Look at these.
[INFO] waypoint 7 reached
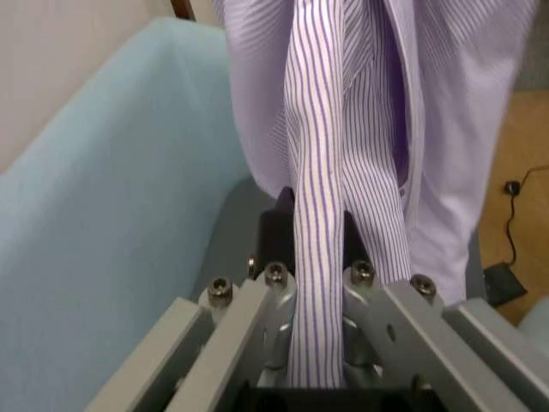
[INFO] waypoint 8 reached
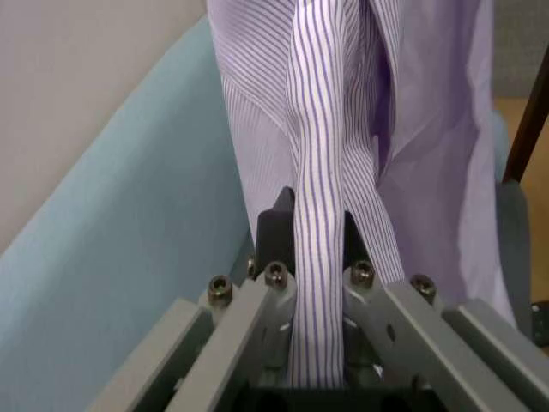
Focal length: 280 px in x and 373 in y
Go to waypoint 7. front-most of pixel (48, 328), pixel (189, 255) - Pixel (48, 328)
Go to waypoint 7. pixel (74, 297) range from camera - 17.4 inches
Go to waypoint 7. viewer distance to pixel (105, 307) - 19.2 inches
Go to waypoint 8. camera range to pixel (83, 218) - 18.0 inches
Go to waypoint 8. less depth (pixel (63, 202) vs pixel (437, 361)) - Pixel (437, 361)
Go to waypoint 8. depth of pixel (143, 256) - 21.0 inches
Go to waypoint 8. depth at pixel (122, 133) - 20.6 inches
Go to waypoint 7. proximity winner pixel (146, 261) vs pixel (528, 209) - Pixel (146, 261)
